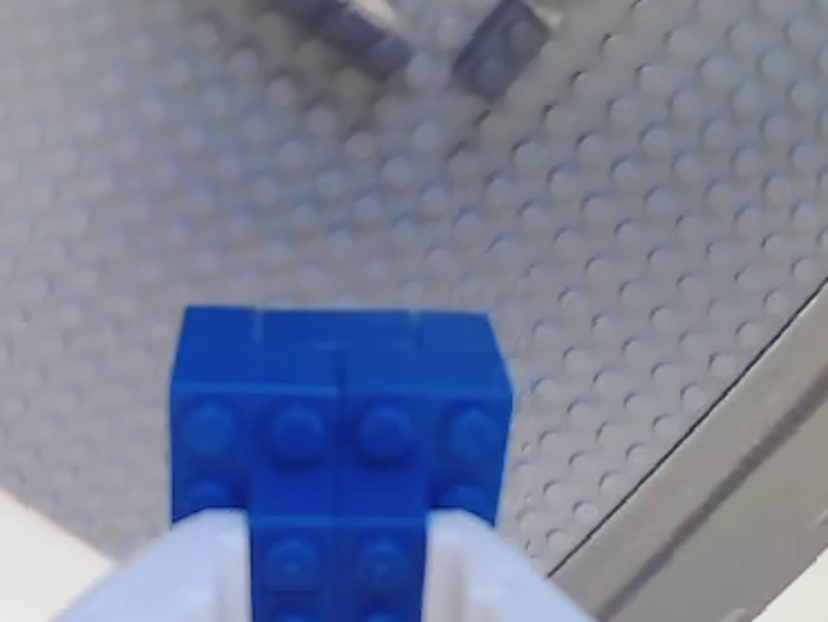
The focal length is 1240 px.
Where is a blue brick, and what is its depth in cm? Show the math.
Location: (339, 426)
Edge pixels: (170, 480), (501, 490)
Apparent size = √((501 − 170)² + (490 − 480)²) = 331 px
True size ≈ 3.4 cm
Depth = focal length × true size / apparent size = 1240 × 3.4 / 331 = 12.7 cm
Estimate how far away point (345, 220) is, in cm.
21.7
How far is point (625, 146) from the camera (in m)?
0.208
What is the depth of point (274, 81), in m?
0.205
